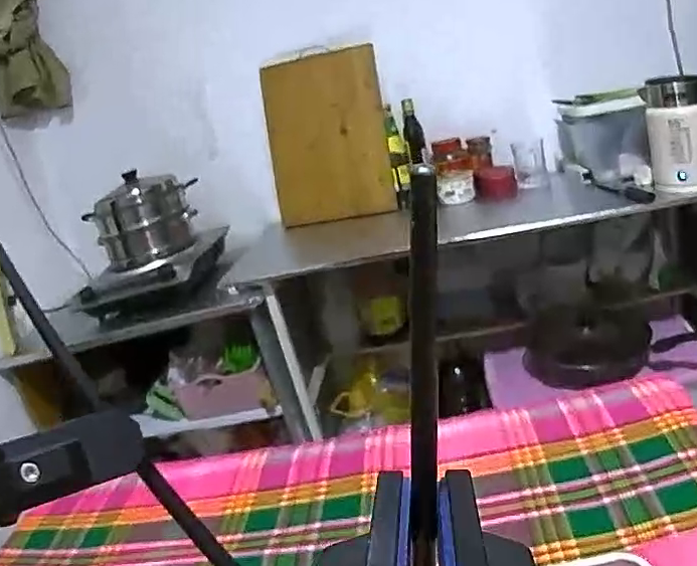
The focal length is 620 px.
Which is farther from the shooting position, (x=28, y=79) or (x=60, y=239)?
(x=60, y=239)

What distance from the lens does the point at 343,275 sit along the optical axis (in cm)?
159.0

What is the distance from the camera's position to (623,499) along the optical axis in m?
0.442

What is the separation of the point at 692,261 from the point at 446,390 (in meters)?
0.768

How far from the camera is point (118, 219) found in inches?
55.89

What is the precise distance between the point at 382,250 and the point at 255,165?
609 mm

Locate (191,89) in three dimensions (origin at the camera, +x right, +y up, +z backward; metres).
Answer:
(-0.445, 0.542, -1.641)

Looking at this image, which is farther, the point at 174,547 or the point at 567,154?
the point at 567,154

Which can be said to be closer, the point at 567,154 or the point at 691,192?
the point at 691,192

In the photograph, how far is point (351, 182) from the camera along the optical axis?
1.590m

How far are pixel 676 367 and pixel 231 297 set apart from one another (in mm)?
1001

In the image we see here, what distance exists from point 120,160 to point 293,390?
88.8cm

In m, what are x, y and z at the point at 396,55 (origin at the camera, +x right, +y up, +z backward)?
(0.115, 0.598, -1.549)

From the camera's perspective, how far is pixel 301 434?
1.405 metres

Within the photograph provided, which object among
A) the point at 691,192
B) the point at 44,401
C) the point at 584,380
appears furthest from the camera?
the point at 44,401

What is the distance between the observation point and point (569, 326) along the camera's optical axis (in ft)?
4.627

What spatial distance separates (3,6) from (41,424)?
116.5cm

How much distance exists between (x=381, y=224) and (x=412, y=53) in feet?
1.568

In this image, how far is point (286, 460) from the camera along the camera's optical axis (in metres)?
0.637

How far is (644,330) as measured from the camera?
1.300 m

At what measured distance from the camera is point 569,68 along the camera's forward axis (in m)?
1.494

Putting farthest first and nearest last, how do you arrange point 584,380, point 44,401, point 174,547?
1. point 44,401
2. point 584,380
3. point 174,547

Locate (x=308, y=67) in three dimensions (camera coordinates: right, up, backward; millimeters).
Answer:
(-113, 562, -1551)
